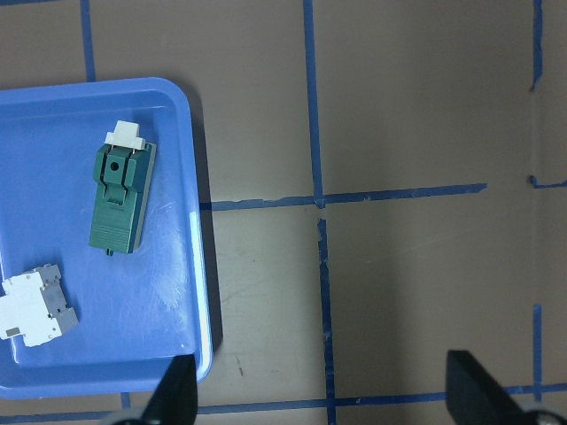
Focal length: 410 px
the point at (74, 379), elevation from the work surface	2cm
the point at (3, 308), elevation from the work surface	4cm
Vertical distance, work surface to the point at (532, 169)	0cm
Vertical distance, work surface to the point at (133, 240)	2cm
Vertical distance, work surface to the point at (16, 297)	4cm
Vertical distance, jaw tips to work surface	30cm
